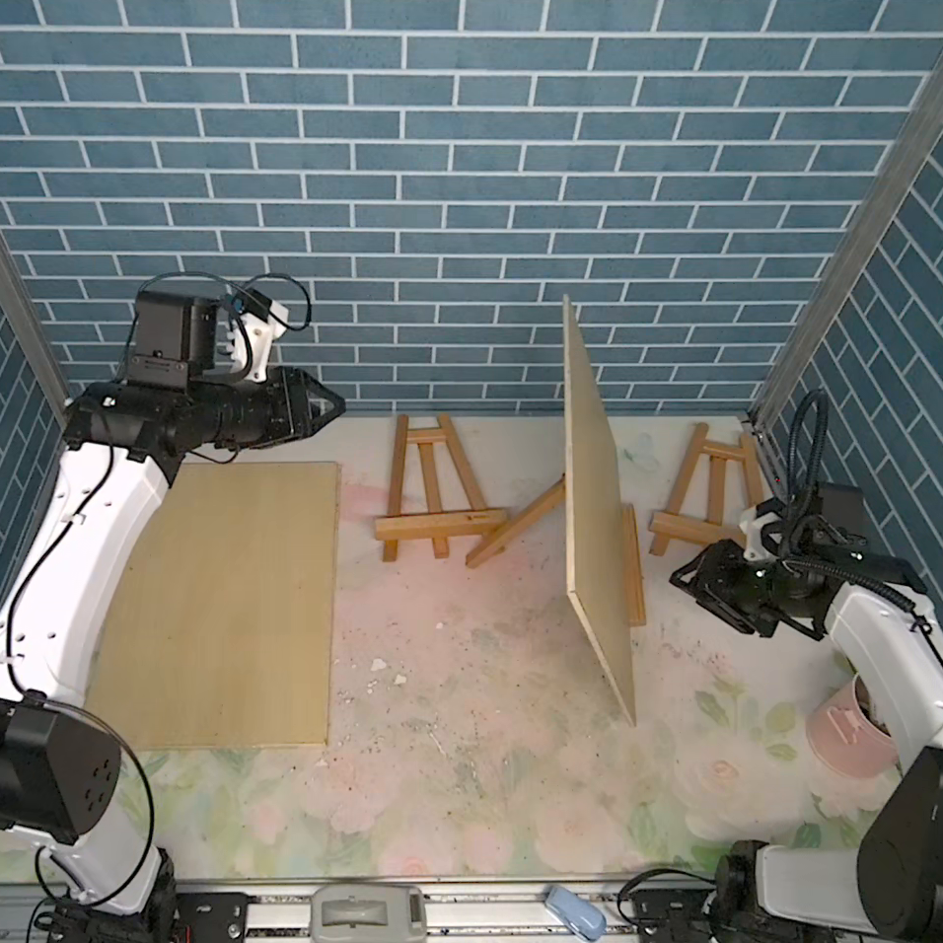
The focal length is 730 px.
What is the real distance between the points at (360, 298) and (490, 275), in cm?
19.5
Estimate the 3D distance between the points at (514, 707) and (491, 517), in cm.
27.0
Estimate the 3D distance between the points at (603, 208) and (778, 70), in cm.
24.1
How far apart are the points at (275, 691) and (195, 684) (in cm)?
10.2
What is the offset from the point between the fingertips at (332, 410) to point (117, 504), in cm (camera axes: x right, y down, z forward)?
-12.6, 8.9, -25.7
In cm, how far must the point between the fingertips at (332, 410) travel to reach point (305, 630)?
35.7
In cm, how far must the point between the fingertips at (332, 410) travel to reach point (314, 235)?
37.4
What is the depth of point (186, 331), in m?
0.582
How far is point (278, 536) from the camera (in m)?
1.059
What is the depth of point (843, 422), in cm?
106.7
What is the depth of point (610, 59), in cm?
83.3
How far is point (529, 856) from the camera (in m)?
0.803
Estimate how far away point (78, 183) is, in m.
0.951
